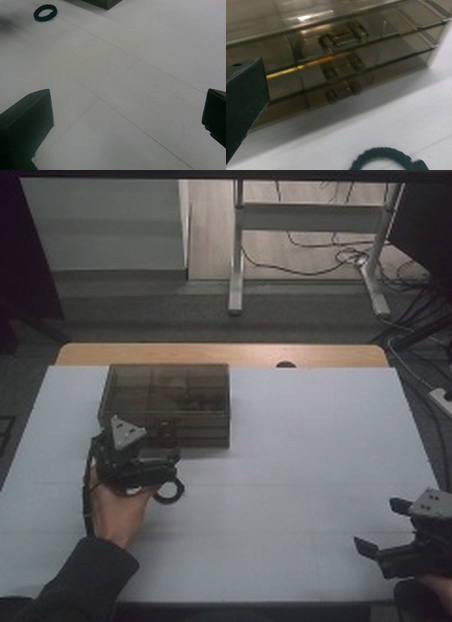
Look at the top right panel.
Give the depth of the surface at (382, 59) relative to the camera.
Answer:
About 7.2 in
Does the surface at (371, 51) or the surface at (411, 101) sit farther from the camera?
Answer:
The surface at (411, 101)
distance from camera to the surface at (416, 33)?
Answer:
About 6.8 in
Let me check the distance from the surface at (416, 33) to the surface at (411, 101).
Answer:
About 2.8 in
